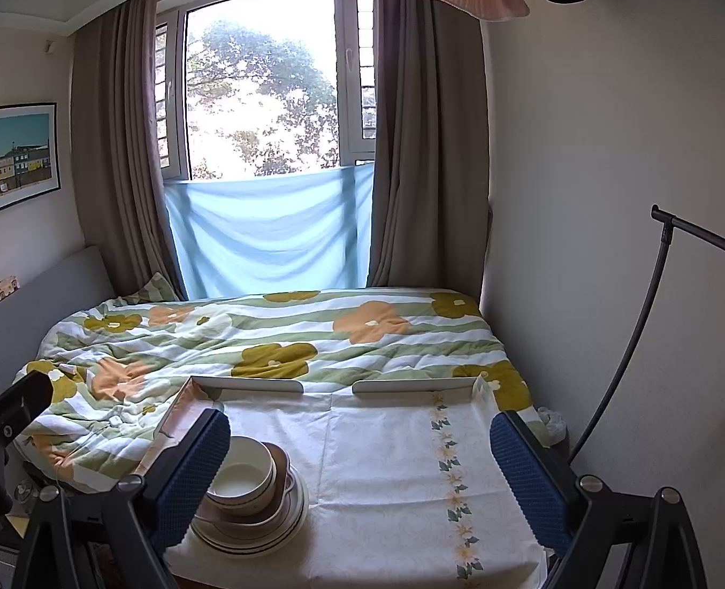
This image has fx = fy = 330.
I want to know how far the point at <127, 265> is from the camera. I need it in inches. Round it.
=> About 60in.
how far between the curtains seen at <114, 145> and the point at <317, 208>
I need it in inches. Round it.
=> About 48in.
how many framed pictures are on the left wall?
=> There is one framed picture on the left wall.
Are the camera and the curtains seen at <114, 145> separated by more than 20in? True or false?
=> True.
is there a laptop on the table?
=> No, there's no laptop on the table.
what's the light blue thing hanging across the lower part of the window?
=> a piece of fabric
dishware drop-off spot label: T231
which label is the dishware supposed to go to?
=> The dishware goes to T231.
